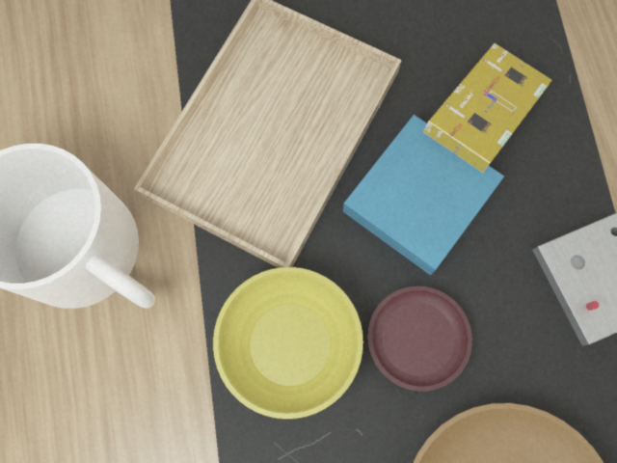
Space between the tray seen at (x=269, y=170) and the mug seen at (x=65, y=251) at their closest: 1.2 cm
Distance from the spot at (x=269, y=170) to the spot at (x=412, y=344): 14.9 cm
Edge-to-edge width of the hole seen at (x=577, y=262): 1.0 cm
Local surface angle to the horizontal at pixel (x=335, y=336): 46 deg
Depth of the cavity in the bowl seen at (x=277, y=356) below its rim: 2.7 cm
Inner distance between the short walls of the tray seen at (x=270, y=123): 15.9 cm
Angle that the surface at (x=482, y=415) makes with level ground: 50 deg
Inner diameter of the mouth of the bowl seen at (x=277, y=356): 8.2 cm
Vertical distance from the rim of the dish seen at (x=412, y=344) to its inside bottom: 0.8 cm
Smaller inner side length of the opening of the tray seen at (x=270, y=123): 10.9 cm
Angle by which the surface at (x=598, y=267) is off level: 0 deg
